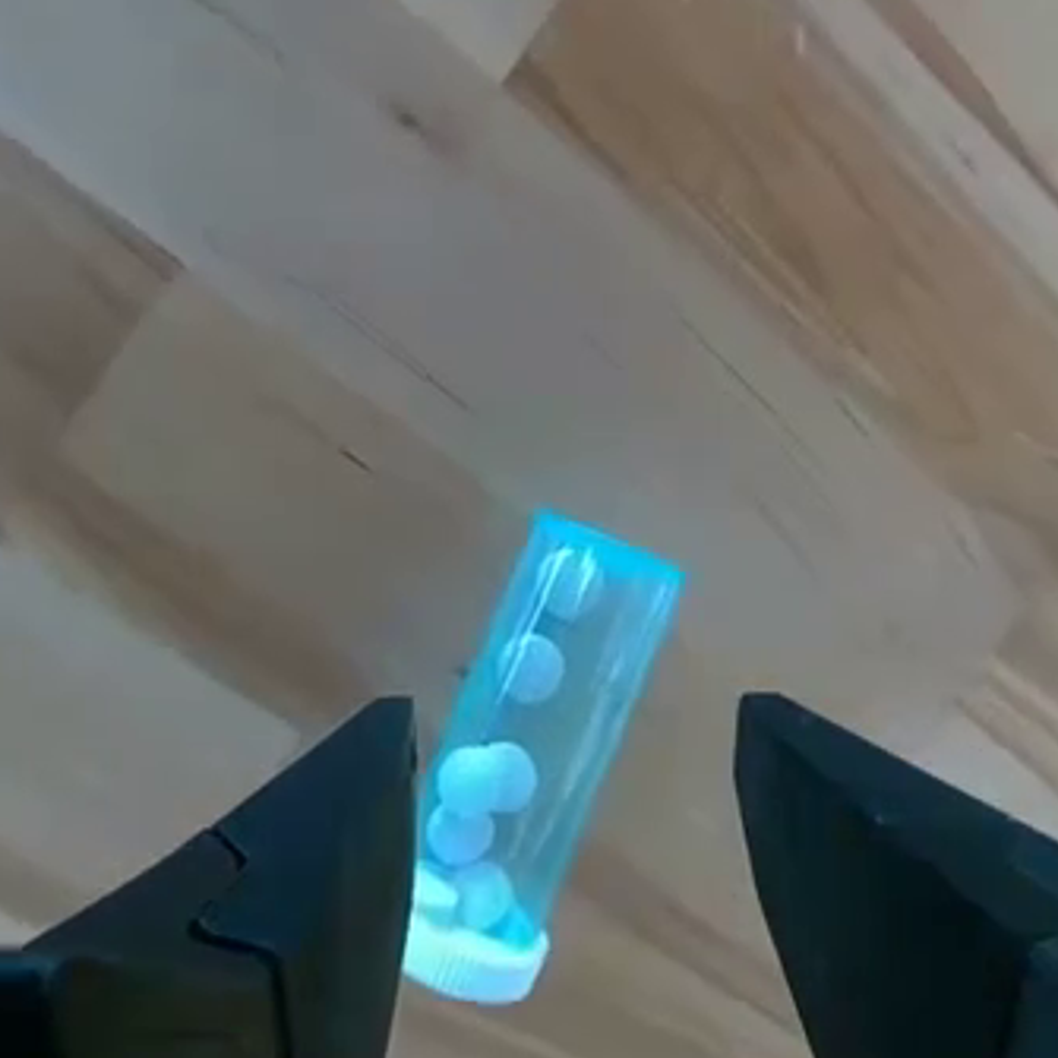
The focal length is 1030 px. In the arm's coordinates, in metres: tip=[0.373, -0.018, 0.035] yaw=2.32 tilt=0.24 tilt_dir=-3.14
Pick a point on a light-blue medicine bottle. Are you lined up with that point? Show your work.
Light-blue medicine bottle: pixel (541, 750)
Spot straight below the gripper: (531, 645)
Offset right in the picture ≈ 0.001 m
Offset up in the picture ≈ -0.015 m
Picture right, in the arm's axes = (cos(yaw), sin(yaw)) = (cos(2.32), sin(2.32)) = (-0.681, 0.732)
Picture up, in the arm's axes = (-sin(yaw), cos(yaw)) = (-0.732, -0.681)
Move = offset right × picture right + offset up × picture up = 0.001 × (-0.681, 0.732) + (-0.015) × (-0.732, -0.681) = (0.010, 0.011) m
Goal = tip + move = (0.373, -0.018) + (0.010, 0.011) = (0.383, -0.007) m
Length of the move = √(0.010² + 0.011²) = 0.015 m
Lined up (within 0.02 m)? 0.015 < 0.02, so yes
